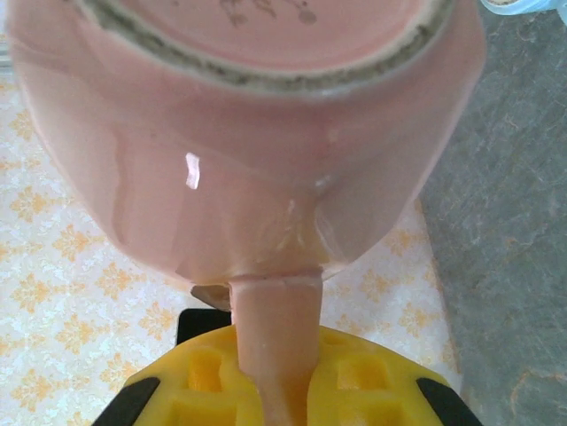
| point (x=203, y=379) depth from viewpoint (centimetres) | 6.6 |
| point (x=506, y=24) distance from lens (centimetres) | 37.8 |
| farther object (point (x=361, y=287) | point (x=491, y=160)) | point (x=361, y=287) |
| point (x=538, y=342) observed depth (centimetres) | 39.2 |
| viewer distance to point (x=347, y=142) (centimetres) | 6.1 |
